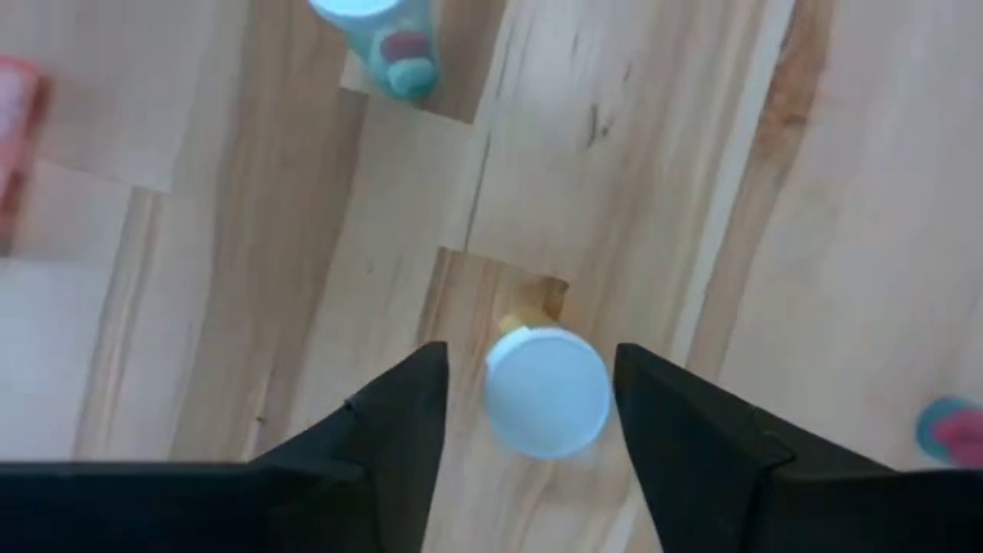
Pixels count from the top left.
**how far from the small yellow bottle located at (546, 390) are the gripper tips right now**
That's about 0.8 centimeters.

